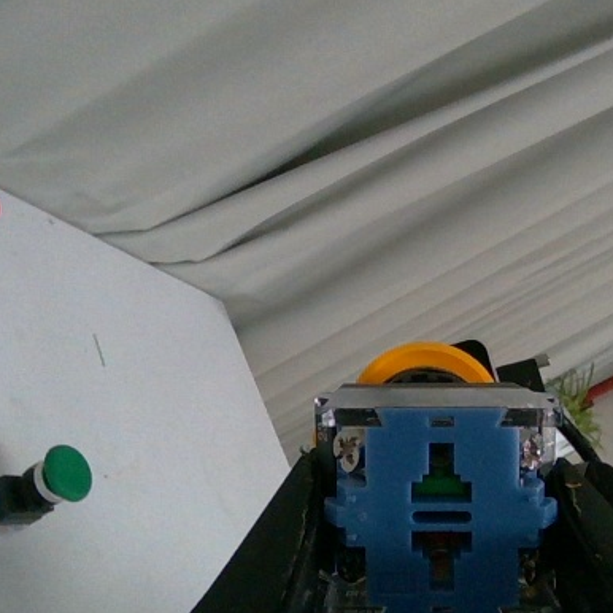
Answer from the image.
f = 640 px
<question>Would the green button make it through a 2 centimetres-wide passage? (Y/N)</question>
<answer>N</answer>
